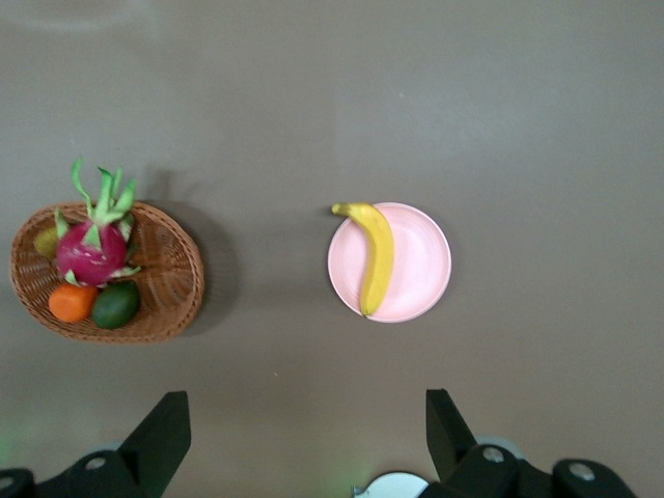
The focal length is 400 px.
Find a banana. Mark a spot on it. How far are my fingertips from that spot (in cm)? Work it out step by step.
Where the fingertips would meet: pixel (307, 396), depth ≈ 16.4 cm
Banana: pixel (363, 213), depth ≈ 62.2 cm
Ahead = object depth - fingertip depth = 62.2 - 16.4 = 45.8 cm
Right of the fingertips ≈ 5.6 cm
Down from the fingertips ≈ -11.8 cm
Straight-line distance = √(ahead² + right² + down²) = √(45.8² + 5.6² + (-11.8)²) = 47.6 cm
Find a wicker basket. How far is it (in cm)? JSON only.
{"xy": [171, 284], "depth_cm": 71.3}
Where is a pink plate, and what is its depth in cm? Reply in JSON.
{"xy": [422, 258], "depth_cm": 66.4}
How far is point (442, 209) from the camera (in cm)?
65.4
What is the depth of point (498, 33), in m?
0.595
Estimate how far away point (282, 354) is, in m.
0.734
